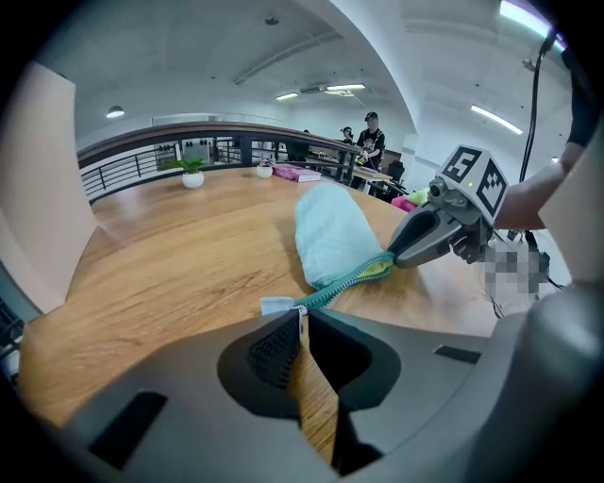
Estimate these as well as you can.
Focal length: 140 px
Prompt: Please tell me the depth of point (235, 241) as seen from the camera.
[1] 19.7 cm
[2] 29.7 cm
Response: [1] 19.7 cm

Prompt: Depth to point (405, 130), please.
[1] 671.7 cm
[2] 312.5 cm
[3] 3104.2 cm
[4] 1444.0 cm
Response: [2] 312.5 cm

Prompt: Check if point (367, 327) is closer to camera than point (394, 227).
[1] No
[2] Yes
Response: [2] Yes

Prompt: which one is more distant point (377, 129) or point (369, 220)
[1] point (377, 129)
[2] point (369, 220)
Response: [1] point (377, 129)

